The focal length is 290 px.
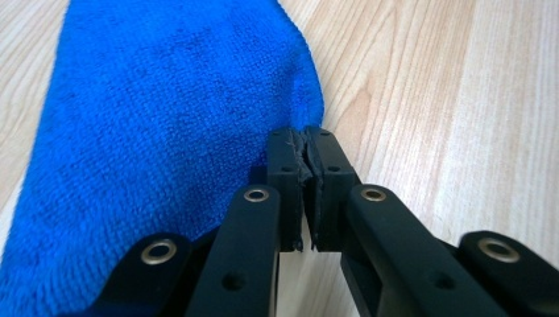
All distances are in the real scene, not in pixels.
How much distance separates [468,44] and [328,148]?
0.343 ft

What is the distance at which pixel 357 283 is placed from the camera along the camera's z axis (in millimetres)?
72

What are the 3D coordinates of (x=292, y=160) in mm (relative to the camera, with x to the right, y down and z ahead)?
(4, 1, 89)

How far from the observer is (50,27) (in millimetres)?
151

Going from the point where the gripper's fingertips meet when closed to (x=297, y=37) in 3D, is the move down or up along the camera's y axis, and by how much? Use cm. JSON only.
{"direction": "up", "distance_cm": 5.0}

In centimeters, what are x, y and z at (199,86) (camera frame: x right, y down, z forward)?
(-3.1, -2.8, 11.2)

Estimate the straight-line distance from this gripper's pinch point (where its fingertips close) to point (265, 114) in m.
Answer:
0.02

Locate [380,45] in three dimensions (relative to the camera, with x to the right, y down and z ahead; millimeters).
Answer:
(50, -56, 140)

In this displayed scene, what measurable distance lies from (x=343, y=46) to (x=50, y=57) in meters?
0.15

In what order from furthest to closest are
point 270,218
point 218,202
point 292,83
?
point 292,83 → point 218,202 → point 270,218

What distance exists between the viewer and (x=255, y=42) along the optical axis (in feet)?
0.41

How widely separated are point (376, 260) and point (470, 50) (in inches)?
5.04

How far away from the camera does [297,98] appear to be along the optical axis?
11.9cm

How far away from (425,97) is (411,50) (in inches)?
1.05

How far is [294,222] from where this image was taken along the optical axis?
86mm

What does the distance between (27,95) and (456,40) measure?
0.687 feet

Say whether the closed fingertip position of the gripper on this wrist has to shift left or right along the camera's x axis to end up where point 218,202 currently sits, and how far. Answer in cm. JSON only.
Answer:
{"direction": "left", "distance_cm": 2.6}

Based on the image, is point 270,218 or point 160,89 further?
point 160,89

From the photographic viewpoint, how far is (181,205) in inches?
3.69

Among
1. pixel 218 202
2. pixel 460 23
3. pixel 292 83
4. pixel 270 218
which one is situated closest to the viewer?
pixel 270 218

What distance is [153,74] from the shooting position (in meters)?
0.11

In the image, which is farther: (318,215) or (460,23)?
(460,23)

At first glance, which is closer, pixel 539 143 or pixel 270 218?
pixel 270 218

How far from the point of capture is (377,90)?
131mm

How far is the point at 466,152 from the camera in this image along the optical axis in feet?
0.39

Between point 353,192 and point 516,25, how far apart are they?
141mm

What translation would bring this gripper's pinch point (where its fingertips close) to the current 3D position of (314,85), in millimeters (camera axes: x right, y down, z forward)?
(10, -26, 12)
